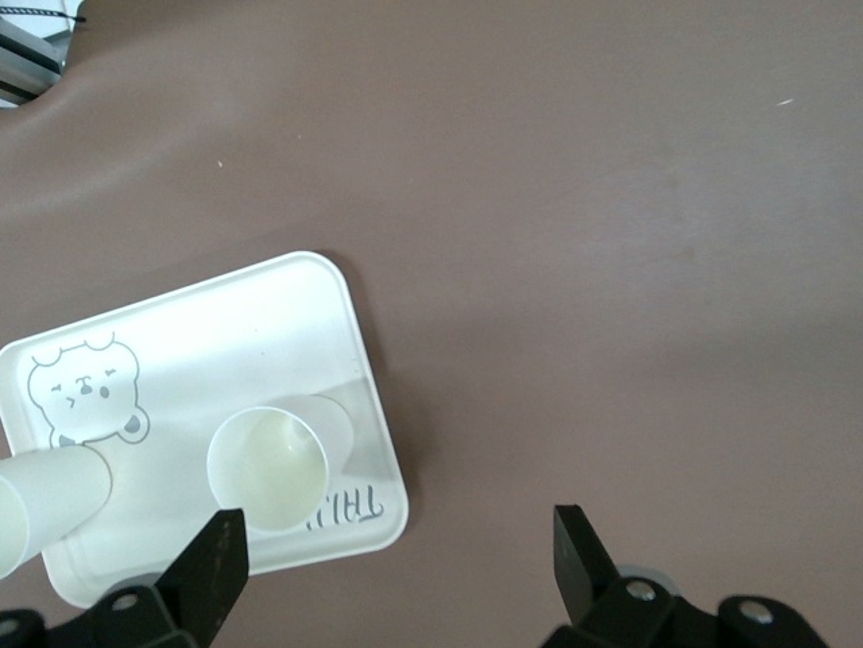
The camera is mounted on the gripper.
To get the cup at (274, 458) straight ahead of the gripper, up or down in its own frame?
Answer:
To aim directly at the cup at (274, 458), the end effector must shift, in its own frame, down.
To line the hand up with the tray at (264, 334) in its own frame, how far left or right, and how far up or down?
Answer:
Aligning the claw with the tray at (264, 334) in the gripper's own frame takes 4.4 in to the left and 1.1 in up.
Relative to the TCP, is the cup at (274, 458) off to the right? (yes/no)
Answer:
no
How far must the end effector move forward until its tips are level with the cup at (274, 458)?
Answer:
Roughly 8.6 in.
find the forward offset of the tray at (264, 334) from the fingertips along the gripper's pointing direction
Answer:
Roughly 9.0 in ahead of the tips.
